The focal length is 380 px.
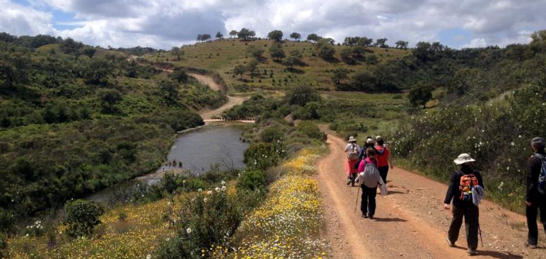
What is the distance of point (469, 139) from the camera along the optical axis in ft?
50.6

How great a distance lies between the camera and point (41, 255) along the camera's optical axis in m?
11.1

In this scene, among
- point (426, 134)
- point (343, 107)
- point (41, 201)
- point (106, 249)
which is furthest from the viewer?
point (343, 107)

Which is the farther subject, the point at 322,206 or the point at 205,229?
the point at 322,206

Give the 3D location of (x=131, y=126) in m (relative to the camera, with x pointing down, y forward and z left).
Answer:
(-0.44, 54.31, 20.15)

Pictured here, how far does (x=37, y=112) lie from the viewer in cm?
5225

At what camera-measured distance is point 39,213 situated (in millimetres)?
25359

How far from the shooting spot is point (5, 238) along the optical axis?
13445mm

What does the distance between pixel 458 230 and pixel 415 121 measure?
1529cm

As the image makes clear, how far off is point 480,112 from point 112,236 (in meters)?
15.7

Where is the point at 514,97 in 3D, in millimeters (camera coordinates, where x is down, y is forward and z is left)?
(-1396, 16797, -10614)

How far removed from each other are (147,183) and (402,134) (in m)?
19.6

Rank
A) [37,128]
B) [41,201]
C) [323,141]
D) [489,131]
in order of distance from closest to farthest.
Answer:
[489,131] < [41,201] < [323,141] < [37,128]

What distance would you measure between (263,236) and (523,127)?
1083 centimetres

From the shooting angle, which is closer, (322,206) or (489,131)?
(322,206)

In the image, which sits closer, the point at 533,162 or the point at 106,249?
the point at 533,162

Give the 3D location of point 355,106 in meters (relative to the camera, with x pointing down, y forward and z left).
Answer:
(-3.92, 65.44, -14.21)

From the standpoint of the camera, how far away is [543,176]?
6938 millimetres

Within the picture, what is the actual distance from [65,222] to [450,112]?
18.3 m

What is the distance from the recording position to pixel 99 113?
6256cm

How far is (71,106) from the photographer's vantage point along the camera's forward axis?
59500mm

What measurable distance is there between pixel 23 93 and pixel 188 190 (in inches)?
1988

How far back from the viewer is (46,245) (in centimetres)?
1312
